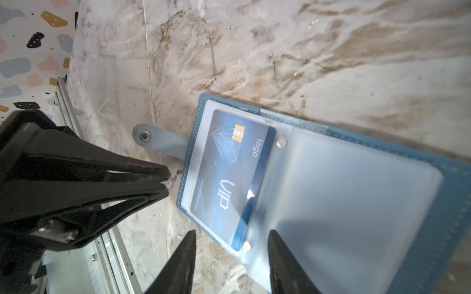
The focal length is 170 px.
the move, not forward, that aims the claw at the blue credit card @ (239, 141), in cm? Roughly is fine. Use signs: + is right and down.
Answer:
1, -4
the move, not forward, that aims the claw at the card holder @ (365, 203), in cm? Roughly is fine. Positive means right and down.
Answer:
6, -3
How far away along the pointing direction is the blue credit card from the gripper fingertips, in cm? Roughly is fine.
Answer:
4
